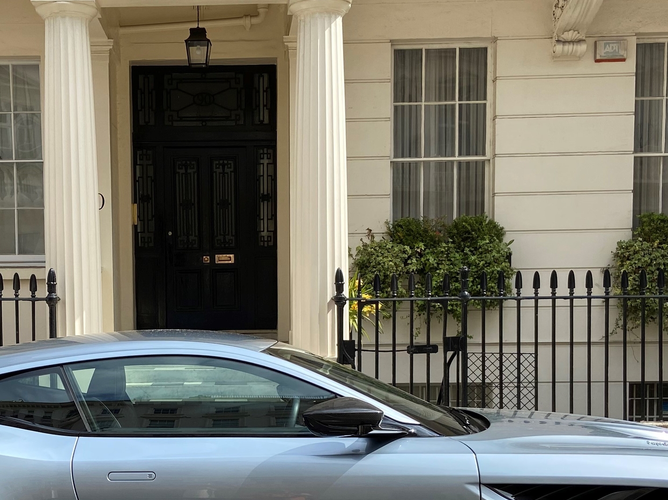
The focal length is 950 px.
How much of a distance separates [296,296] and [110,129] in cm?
371

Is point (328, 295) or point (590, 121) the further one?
point (590, 121)

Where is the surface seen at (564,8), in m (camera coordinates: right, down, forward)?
(2.43, -2.54, 10.50)

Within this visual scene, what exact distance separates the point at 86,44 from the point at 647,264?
6.26 m

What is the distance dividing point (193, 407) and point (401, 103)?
26.4 ft

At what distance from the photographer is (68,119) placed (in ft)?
28.1

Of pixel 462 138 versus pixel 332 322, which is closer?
pixel 332 322

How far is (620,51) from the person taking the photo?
11.0 m

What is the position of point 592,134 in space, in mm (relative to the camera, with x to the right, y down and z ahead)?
(2885, -1277, 11031)

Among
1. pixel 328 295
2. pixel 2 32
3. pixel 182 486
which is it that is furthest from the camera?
pixel 2 32

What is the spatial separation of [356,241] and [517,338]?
2.40 m

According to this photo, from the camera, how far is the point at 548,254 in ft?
35.9

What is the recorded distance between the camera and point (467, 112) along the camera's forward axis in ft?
36.9

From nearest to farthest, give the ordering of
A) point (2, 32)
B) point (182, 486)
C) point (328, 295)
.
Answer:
point (182, 486)
point (328, 295)
point (2, 32)

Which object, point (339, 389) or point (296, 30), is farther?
point (296, 30)

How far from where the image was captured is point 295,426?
3.55 meters

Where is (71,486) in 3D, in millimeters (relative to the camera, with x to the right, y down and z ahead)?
(-949, 855, 3300)

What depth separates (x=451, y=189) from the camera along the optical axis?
1121cm

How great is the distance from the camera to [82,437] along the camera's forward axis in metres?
3.45

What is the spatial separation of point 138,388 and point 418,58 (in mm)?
8253

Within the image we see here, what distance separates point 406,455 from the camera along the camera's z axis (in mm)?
3449

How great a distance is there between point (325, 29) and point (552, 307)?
352cm

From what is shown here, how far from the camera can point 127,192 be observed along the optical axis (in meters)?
11.3
